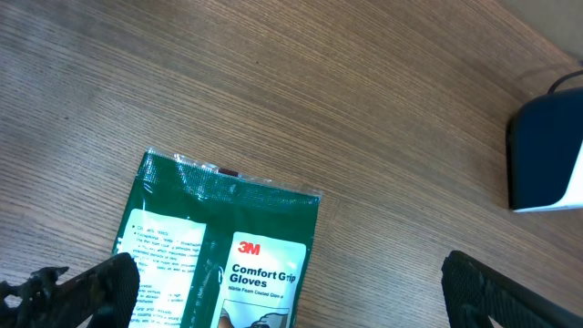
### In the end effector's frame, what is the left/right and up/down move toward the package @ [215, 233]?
54 mm left, 65 mm down

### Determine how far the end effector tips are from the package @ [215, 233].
around 128 mm

